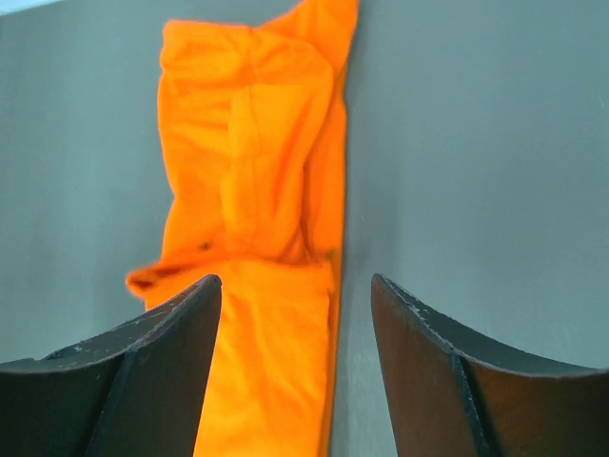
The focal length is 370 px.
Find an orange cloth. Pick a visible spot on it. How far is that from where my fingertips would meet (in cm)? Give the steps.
Where the fingertips would meet: pixel (295, 282), depth ≈ 14.9 cm
Orange cloth: pixel (252, 114), depth ≈ 30.2 cm
Ahead = object depth − fingertip depth = 30.2 − 14.9 = 15.3 cm
Right of the fingertips ≈ -3.8 cm
Down from the fingertips ≈ -11.5 cm
Total distance = √(ahead² + right² + down²) = √(15.3² + (-3.8)² + (-11.5)²) = 19.5 cm
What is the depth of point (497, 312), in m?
0.253
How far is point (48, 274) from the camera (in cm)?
40.1
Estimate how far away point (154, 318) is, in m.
0.097
